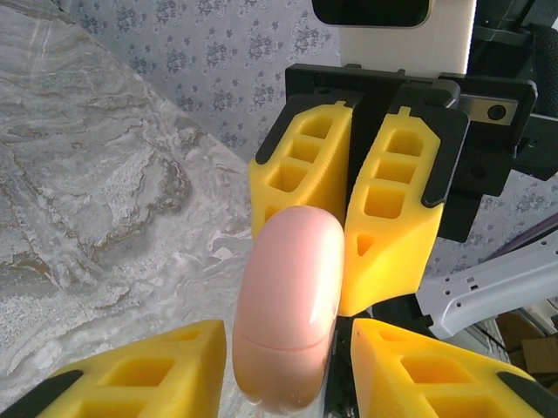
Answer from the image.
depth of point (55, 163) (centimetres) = 39.8
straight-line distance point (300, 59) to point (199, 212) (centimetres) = 33.4
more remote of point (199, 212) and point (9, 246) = point (199, 212)
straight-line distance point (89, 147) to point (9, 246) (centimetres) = 17.4
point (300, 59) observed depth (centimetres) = 61.4
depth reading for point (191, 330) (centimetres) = 7.8
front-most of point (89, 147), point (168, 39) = point (89, 147)
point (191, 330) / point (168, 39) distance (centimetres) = 69.9
